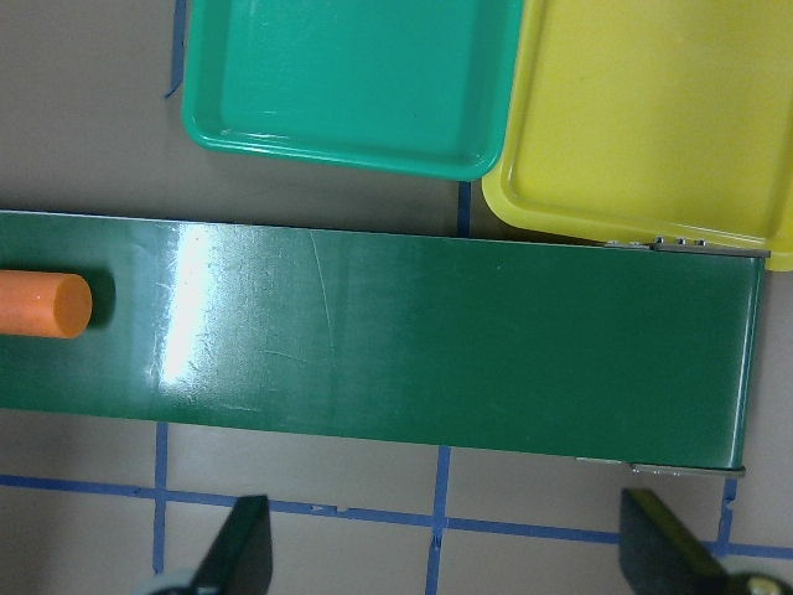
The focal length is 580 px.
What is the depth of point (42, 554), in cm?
52.1
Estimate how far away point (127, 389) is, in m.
0.426
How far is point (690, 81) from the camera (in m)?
0.444
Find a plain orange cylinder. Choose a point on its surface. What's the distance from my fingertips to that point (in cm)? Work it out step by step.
Where the fingertips would meet: at (441, 505), depth ≈ 16.0 cm
Plain orange cylinder: at (42, 304), depth ≈ 39.5 cm
Forward = object depth − fingertip depth = 39.5 − 16.0 = 23.5 cm
Right of the fingertips ≈ -25.7 cm
Down from the fingertips ≈ -5.3 cm
Distance = √(forward² + right² + down²) = √(23.5² + (-25.7)² + (-5.3)²) = 35.2 cm
